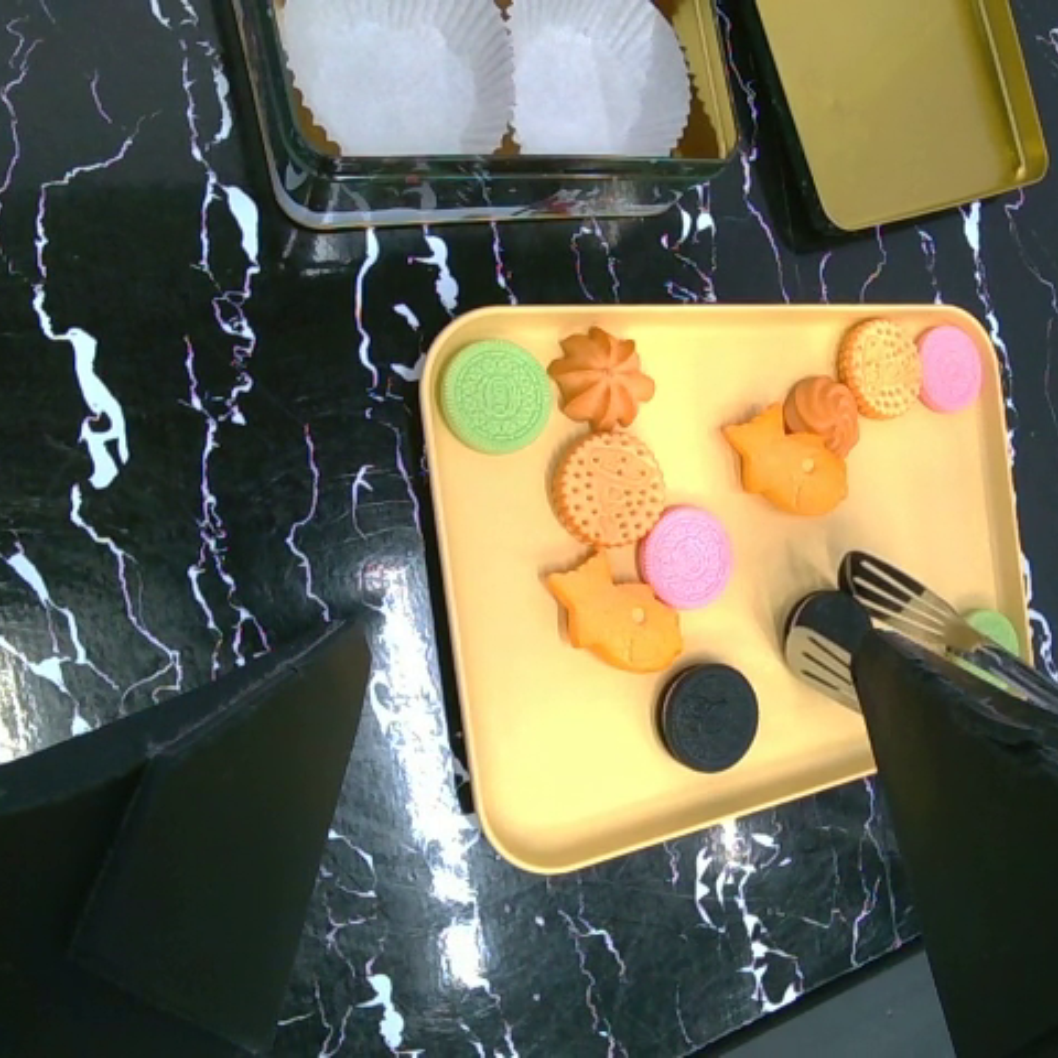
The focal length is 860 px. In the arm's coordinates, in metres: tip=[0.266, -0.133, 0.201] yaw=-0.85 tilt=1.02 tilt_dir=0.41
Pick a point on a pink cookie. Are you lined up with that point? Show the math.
Pink cookie: pixel (686, 556)
Where the gripper would land if lowered straight down: (385, 622)
Error right in the picture ≈ 0.123 m
Error up in the picture ≈ 0.029 m
Picture right, in the arm's axes = (cos(yaw), sin(yaw)) = (cos(-0.85), sin(-0.85)) = (0.660, -0.751)
Picture up, in the arm's axes = (-sin(yaw), cos(yaw)) = (0.751, 0.660)
Move = error right · picture right + error up · picture up = 0.123 · (0.660, -0.751) + 0.029 · (0.751, 0.660) = (0.103, -0.073) m
Goal = tip + move = (0.266, -0.133) + (0.103, -0.073) = (0.369, -0.206) m
Length of the move = √(0.103² + (-0.073)²) = 0.126 m
Lined up (within 0.02 m)? 0.126 ≥ 0.02, so no
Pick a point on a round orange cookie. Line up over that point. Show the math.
Round orange cookie: pixel (607, 490)
Where the gripper would land if lowered straight down: (385, 622)
Error right in the picture ≈ 0.083 m
Error up in the picture ≈ 0.054 m
Picture right, in the arm's axes = (cos(yaw), sin(yaw)) = (cos(-0.85), sin(-0.85)) = (0.660, -0.751)
Picture up, in the arm's axes = (-sin(yaw), cos(yaw)) = (0.751, 0.660)
Move = error right · picture right + error up · picture up = 0.083 · (0.660, -0.751) + 0.054 · (0.751, 0.660) = (0.095, -0.027) m
Goal = tip + move = (0.266, -0.133) + (0.095, -0.027) = (0.361, -0.160) m
Length of the move = √(0.095² + (-0.027)²) = 0.099 m
Already lined up (within 0.02 m)? 0.099 ≥ 0.02, so no
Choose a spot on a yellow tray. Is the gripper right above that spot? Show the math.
Yellow tray: pixel (578, 783)
Where the gripper would land if lowered straight down: (385, 622)
Error right in the picture ≈ 0.079 m
Error up in the picture ≈ -0.065 m
Picture right, in the arm's axes = (cos(yaw), sin(yaw)) = (cos(-0.85), sin(-0.85)) = (0.660, -0.751)
Picture up, in the arm's axes = (-sin(yaw), cos(yaw)) = (0.751, 0.660)
Move = error right · picture right + error up · picture up = 0.079 · (0.660, -0.751) + (-0.065) · (0.751, 0.660) = (0.003, -0.102) m
Goal = tip + move = (0.266, -0.133) + (0.003, -0.102) = (0.269, -0.235) m
Length of the move = √(0.003² + (-0.102)²) = 0.102 m
Lined up (within 0.02 m)? 0.102 ≥ 0.02, so no
